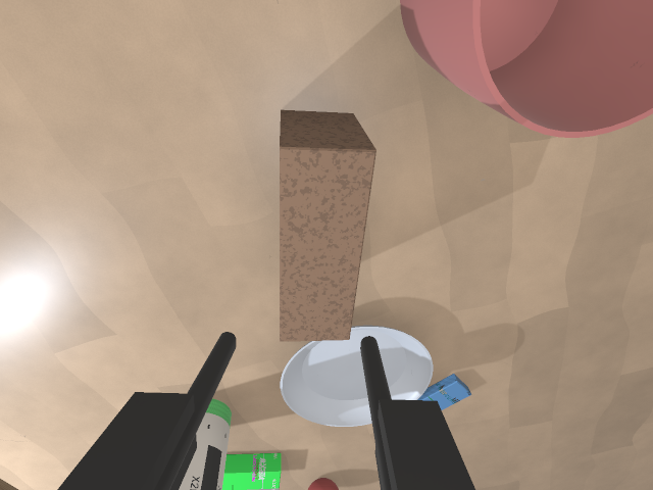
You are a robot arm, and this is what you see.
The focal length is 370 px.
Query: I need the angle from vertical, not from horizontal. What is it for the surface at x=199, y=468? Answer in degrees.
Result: 0
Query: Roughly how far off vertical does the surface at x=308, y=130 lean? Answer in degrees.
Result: 0
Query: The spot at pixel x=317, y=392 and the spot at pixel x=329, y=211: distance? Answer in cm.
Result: 23.6
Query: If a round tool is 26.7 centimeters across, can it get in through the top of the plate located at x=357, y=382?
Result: No.
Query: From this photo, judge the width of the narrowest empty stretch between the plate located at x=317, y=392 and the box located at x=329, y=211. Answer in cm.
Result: 4.1
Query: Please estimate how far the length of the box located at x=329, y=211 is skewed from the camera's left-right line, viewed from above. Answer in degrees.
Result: 86
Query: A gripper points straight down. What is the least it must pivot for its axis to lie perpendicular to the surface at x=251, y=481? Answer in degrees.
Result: 0
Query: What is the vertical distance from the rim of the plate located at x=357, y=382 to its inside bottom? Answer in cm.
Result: 1.5
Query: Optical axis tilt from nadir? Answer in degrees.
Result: 33
